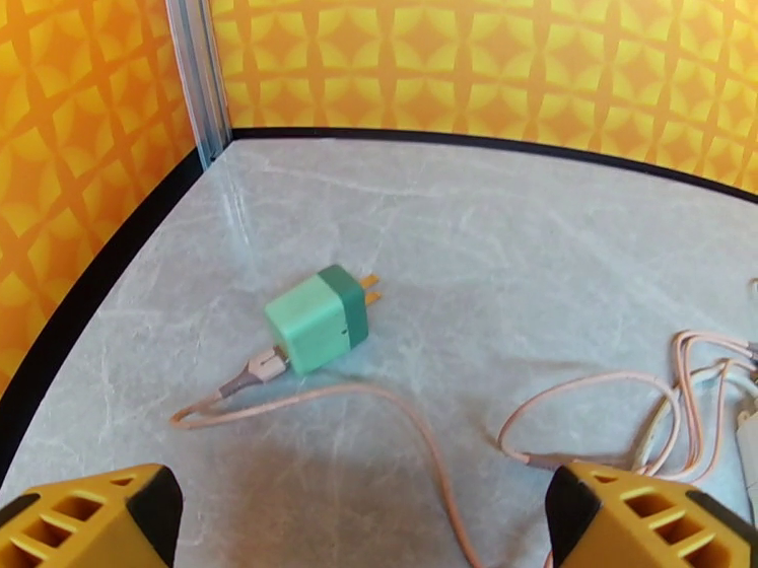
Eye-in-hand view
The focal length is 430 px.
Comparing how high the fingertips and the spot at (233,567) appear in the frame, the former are higher.
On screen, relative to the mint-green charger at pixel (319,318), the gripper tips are lower.
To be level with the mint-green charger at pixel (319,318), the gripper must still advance 107 mm.
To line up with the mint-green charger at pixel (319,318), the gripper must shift left.
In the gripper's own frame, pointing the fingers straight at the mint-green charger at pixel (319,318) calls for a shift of 18 mm to the left and 23 mm down.
